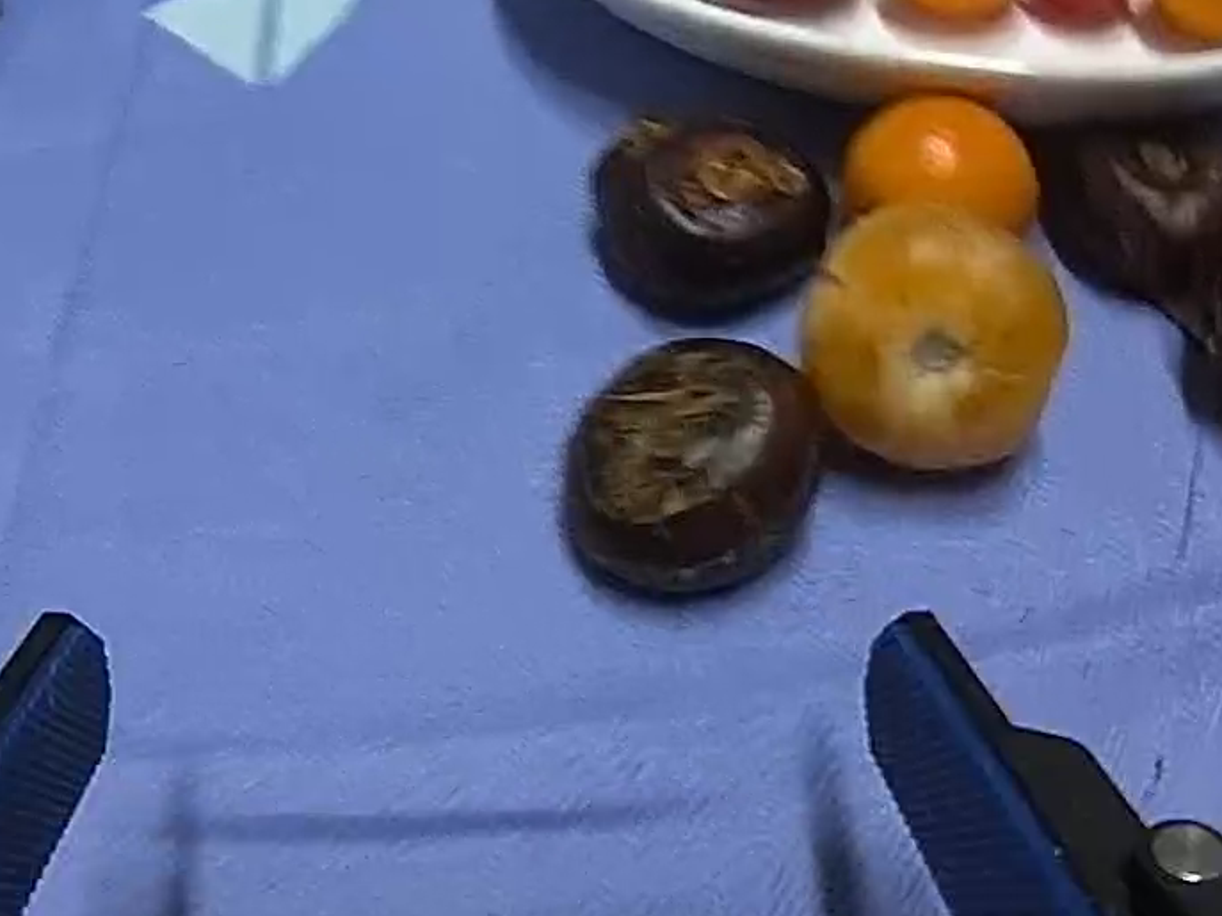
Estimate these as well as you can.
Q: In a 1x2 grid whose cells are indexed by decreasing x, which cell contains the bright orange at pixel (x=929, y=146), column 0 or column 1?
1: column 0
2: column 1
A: 1
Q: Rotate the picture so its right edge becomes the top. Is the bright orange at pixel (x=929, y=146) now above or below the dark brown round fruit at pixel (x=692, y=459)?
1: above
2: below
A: 1
